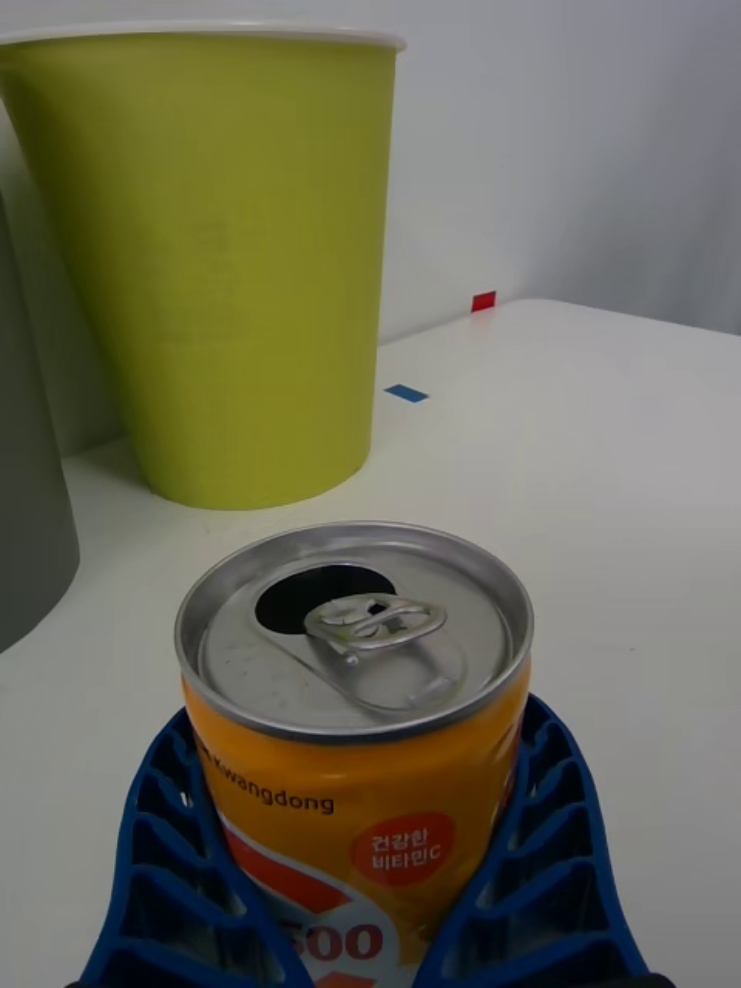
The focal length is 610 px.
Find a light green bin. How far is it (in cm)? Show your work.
Location: (224, 261)
Endpoints: (185, 504), (201, 31)
Span in pixels = sqrt((201 - 185)^2 + (504 - 31)^2) = 473 px
Physical span: about 23.6 cm
Depth = focal length * physical span / span in pixels = 610 * 23.6 / 473 = 30.4 cm
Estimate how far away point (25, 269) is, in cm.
36.9
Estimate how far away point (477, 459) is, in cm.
40.8
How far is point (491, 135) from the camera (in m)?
0.586
